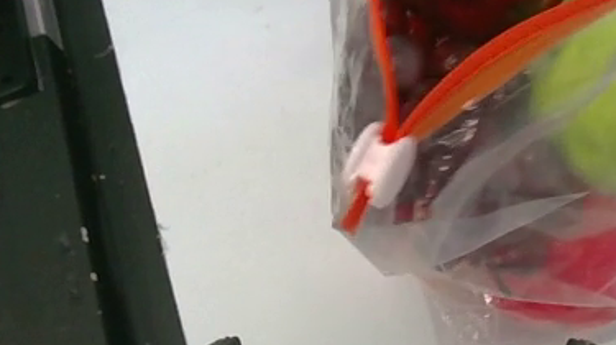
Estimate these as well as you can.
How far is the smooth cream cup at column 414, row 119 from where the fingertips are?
I'd need a view that shows the smooth cream cup, and this one doesn't.
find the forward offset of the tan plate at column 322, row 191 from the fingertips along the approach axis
This image doesn't seem to have a tan plate in it.
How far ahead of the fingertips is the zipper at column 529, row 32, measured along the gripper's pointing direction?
around 5.2 cm
